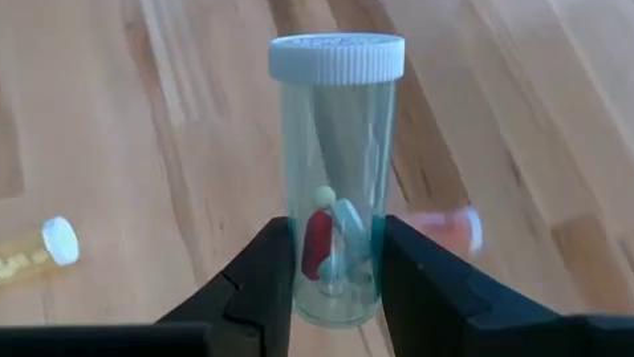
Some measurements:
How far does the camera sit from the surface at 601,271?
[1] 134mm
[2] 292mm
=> 2
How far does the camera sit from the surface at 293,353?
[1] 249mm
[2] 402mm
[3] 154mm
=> 1
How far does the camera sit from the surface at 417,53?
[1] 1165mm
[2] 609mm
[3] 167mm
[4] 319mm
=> 4
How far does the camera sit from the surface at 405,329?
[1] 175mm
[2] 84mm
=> 2
